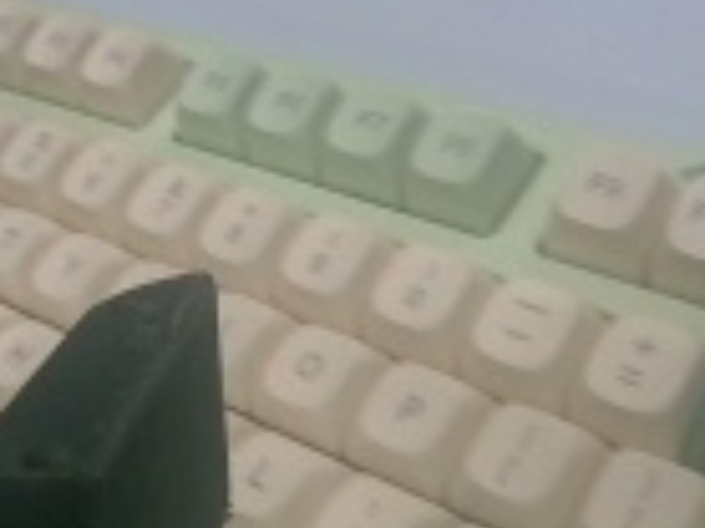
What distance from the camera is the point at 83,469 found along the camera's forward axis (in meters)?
0.072

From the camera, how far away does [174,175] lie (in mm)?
209

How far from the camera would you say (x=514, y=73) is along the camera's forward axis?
26.3 centimetres

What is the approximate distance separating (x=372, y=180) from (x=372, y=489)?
0.062 m

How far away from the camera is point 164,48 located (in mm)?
238

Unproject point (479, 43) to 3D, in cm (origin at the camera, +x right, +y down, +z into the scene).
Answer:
(3.2, -5.4, 27.4)

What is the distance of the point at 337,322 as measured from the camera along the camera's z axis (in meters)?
0.180

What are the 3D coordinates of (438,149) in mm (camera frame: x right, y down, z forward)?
(15, -19, 190)

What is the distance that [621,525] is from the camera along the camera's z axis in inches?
5.49

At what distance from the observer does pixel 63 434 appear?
0.250ft

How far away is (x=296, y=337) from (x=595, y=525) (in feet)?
0.194

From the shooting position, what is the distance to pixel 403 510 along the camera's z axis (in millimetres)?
151

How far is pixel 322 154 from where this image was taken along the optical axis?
0.203 meters

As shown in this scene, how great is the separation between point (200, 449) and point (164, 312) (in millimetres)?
12

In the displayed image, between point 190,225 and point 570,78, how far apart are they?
0.103 metres

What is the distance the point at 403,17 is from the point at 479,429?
0.522ft

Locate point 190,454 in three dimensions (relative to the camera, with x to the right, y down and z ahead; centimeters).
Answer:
(-1.3, 1.5, 8.9)
